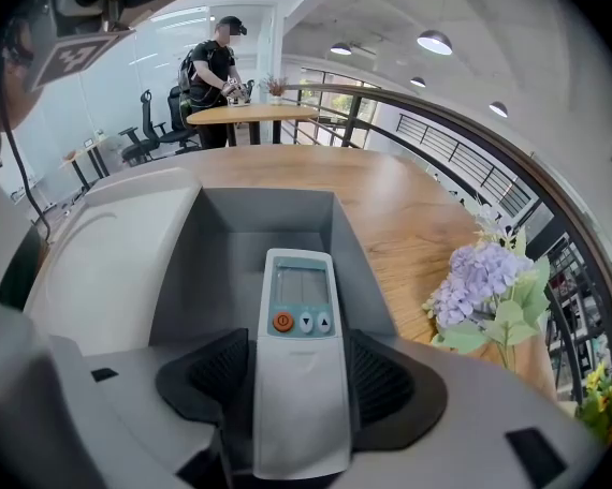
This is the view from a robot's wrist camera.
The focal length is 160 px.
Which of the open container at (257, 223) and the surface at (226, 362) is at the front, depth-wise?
It's the surface at (226, 362).
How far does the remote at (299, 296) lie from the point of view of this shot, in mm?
About 121 mm from the camera.
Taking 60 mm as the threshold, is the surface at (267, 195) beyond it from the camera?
Yep.
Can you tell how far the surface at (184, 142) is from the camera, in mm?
1726 mm from the camera.
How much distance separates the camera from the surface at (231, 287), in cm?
Roughly 14 cm.
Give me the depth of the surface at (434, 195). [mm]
The surface at (434, 195) sits about 346 mm away.
